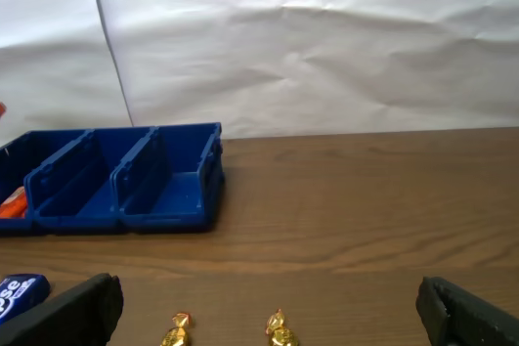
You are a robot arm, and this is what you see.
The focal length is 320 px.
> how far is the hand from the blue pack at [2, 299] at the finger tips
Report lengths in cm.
30 cm
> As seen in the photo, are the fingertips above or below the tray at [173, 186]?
Below
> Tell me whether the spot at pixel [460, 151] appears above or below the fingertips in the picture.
Above
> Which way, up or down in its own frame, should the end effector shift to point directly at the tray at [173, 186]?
Down
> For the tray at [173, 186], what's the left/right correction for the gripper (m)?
Left by 0.15 m
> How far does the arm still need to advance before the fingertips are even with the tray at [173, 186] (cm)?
33 cm
